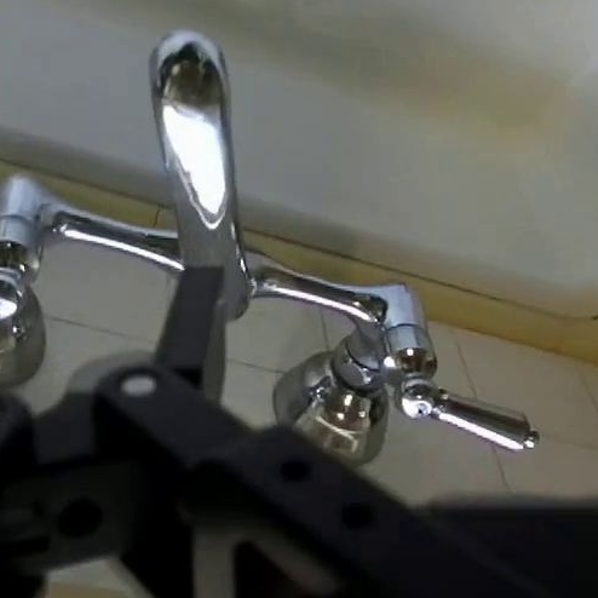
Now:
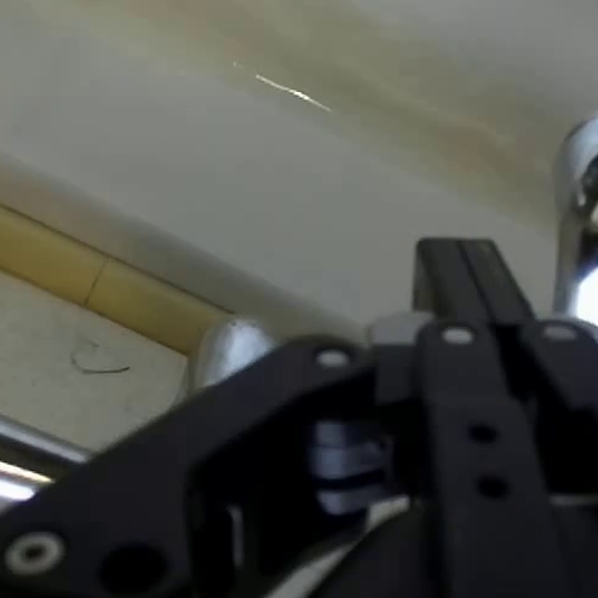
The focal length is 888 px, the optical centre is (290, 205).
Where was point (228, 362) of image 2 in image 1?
[8, 205]
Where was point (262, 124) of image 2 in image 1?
[38, 12]
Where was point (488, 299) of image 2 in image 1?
on the gripper
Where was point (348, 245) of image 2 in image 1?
[119, 103]
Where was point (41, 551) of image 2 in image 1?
on the gripper
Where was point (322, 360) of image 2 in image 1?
on the gripper
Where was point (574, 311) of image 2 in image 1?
[167, 139]
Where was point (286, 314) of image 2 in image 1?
[74, 163]
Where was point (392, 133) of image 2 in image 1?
[150, 5]
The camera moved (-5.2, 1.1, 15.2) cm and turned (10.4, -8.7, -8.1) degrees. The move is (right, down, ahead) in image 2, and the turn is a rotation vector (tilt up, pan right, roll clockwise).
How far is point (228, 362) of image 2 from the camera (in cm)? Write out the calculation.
In image 1: (8, 205)
Lens distortion: small
With the camera's turn undone = (8, 205) rotated by (-10.4, 8.7, 8.1) degrees = (139, 335)
Disparity in x = 139 - 228 = -89 px
Pixels from centre = 139 - 290 = -151 px
Depth = (focal length * move right - pixels from centre * move ahead) / disparity = (888 * (-5.2) - (-151) * 15.2) / (-89) = (-4617.6 - (-2295.2)) / (-89) = -2322.4 / (-89) = 26.1 cm
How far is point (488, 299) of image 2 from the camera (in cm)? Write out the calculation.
In image 1: it moves with the camera, so can't triangulate
Depth ≈ 14.1 cm
